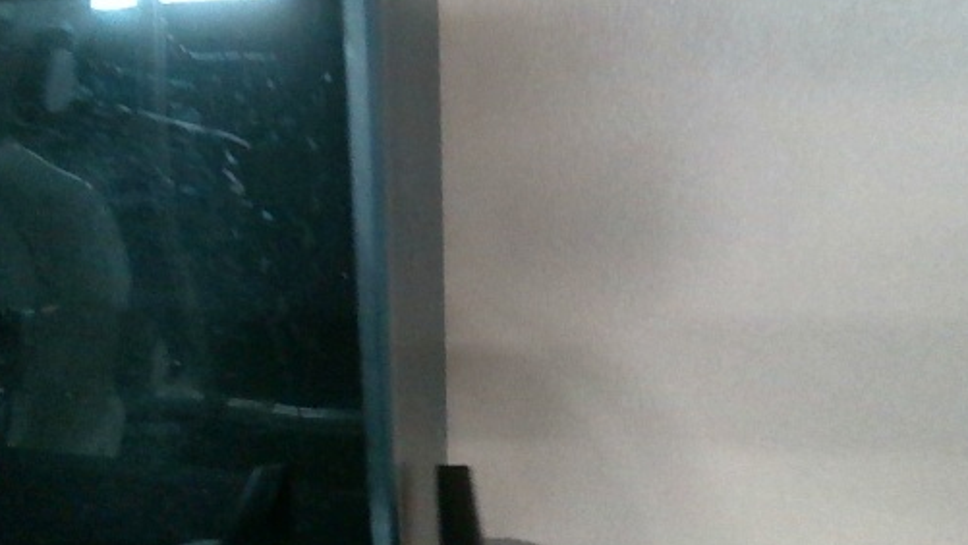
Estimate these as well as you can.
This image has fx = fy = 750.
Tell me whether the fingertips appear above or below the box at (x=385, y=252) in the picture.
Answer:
below
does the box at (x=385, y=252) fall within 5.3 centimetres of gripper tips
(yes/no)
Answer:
no
